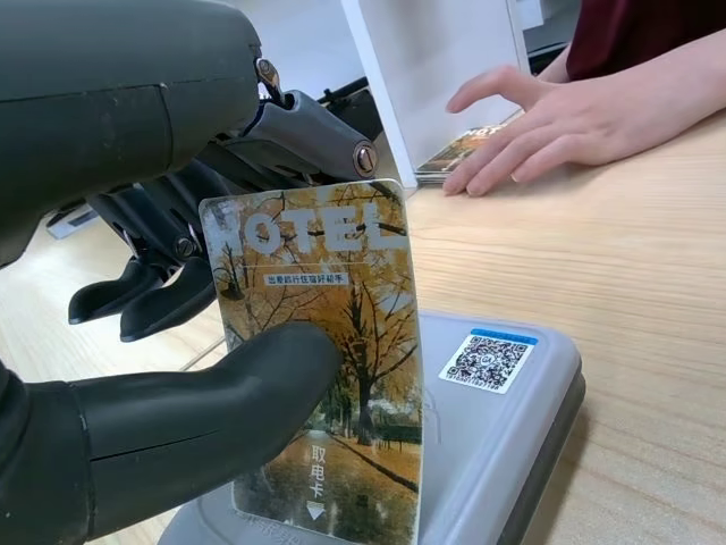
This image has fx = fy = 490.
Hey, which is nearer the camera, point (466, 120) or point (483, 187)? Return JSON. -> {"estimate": "point (483, 187)"}
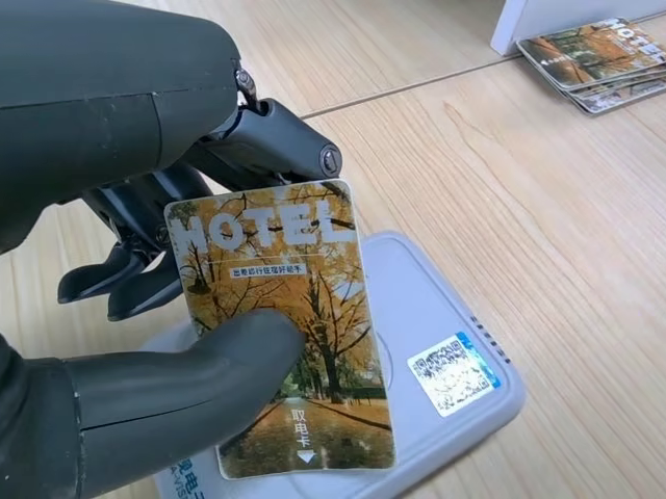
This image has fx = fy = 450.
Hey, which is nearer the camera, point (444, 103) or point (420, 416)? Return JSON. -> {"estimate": "point (420, 416)"}
